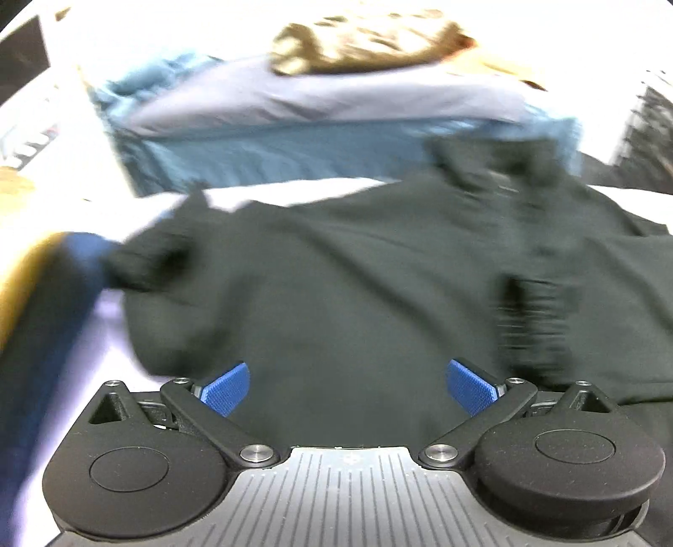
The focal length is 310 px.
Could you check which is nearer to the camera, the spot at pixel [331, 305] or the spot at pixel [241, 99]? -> spot at pixel [331, 305]
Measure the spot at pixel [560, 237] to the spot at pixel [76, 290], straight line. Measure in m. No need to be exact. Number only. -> 0.50
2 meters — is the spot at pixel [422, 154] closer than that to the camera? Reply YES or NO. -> YES.
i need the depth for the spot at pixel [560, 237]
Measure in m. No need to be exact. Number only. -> 0.29
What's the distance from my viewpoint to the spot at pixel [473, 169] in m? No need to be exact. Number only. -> 0.33
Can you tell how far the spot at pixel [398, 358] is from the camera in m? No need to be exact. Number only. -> 0.22
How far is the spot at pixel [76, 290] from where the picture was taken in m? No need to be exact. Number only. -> 0.22
